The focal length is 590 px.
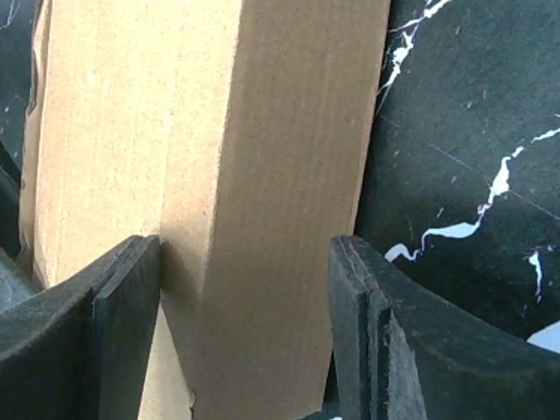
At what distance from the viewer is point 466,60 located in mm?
146

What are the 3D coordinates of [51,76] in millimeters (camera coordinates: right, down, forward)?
(-72, -42, 182)

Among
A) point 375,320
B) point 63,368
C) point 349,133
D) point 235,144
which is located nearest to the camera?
point 63,368

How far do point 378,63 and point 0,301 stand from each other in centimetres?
13.9

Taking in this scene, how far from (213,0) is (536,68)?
7.6 centimetres

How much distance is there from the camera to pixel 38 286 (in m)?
0.20

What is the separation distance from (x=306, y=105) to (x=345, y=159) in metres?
0.02

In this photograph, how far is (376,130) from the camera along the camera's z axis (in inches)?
6.50

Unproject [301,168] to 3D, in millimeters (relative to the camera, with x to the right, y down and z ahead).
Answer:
(5, -10, 146)

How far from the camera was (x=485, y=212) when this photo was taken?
146mm

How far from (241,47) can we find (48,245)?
0.10m

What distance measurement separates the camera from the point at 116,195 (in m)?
0.16

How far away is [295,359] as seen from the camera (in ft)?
0.53

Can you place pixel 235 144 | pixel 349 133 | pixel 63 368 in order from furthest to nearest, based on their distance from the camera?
pixel 349 133 > pixel 235 144 > pixel 63 368

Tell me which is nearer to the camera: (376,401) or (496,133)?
(376,401)

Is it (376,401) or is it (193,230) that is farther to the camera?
(193,230)

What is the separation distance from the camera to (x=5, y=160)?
0.711 ft

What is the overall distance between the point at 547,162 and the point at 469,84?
0.03 m

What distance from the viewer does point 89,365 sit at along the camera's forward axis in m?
0.09

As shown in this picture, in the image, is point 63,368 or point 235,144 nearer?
point 63,368

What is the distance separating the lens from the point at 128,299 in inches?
4.67

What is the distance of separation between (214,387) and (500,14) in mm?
114

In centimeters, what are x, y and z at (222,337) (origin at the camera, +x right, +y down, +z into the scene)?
(-1.4, 3.0, 14.3)
